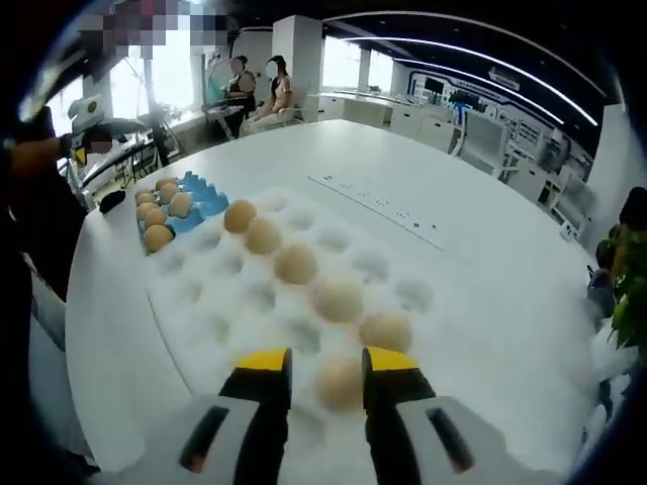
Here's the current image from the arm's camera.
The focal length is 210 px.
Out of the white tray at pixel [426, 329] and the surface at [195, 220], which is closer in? The white tray at pixel [426, 329].
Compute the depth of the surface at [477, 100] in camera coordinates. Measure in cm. About 307.1 centimeters.
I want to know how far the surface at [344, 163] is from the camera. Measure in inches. About 18.5 inches.
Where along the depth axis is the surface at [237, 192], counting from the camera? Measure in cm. About 36.1 centimeters.
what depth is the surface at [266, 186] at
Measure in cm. About 37.7 centimeters.
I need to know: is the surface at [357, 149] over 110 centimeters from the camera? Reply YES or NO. NO.
